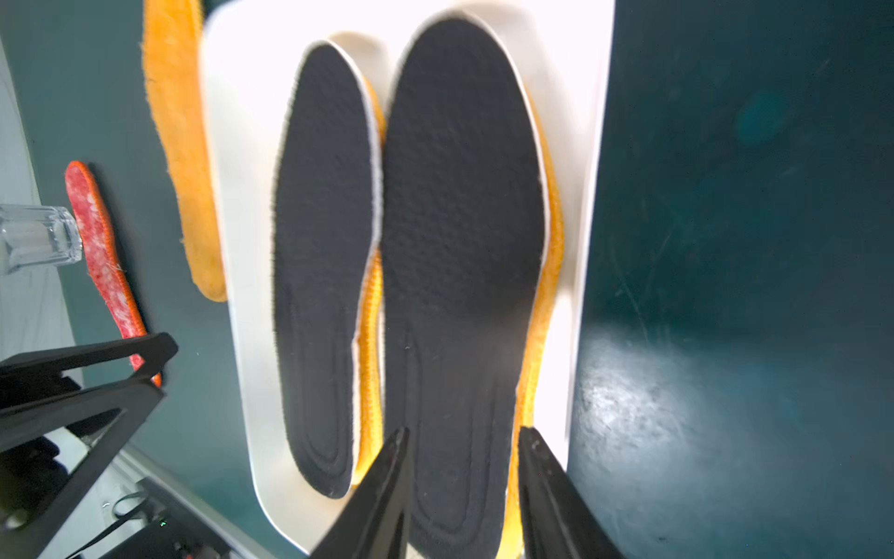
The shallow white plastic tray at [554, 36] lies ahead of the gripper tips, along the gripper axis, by 3.1in.
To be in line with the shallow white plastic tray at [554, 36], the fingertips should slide 1.3in right.
